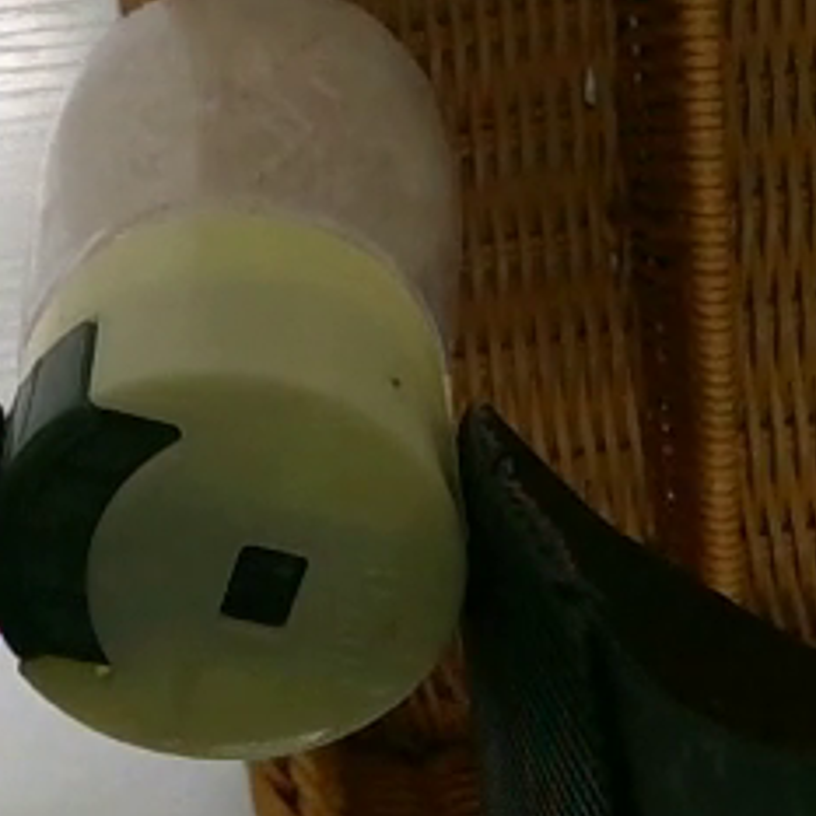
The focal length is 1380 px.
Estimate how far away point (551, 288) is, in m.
0.32
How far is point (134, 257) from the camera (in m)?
0.14
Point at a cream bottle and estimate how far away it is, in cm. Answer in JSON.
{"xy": [239, 358], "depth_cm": 12.1}
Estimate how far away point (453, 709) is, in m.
0.34
